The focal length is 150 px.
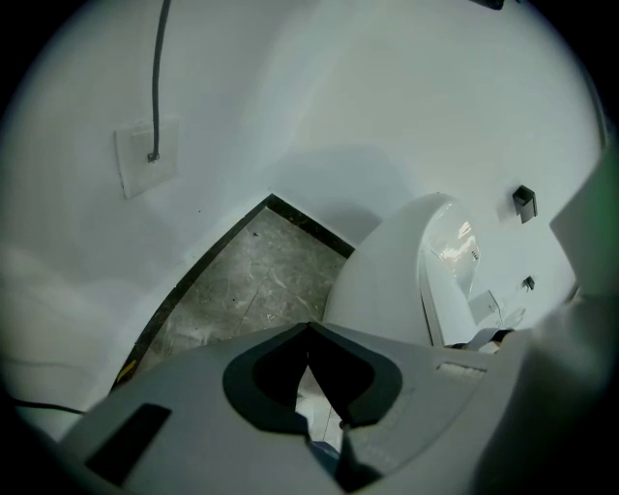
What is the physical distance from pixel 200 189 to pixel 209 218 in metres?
0.117

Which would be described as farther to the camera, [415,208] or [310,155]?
[310,155]

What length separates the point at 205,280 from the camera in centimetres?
41.9

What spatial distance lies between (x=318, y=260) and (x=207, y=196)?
1.918ft

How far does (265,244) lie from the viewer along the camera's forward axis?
2.125 ft

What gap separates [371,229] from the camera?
2.447ft

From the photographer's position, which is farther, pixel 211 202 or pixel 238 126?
pixel 211 202

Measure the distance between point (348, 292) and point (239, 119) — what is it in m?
0.531

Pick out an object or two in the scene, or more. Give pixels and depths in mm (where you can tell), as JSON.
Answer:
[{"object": "socket plate", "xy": [143, 160]}, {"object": "grey stone floor", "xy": [252, 281], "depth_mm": 513}, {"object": "cable", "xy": [158, 69]}, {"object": "white wall", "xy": [318, 105]}]

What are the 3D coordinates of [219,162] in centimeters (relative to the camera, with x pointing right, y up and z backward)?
(-20.2, 19.2, -27.0)

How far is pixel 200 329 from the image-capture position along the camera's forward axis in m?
0.334

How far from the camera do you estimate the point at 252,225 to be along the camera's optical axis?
668mm

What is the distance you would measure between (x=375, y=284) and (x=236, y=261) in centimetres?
48.3

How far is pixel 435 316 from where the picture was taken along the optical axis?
0.614 ft

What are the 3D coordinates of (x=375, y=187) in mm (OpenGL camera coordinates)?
(305, 281, -607)

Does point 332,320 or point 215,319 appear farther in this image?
point 332,320

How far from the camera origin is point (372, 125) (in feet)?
1.478

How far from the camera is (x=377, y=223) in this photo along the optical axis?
28.24 inches
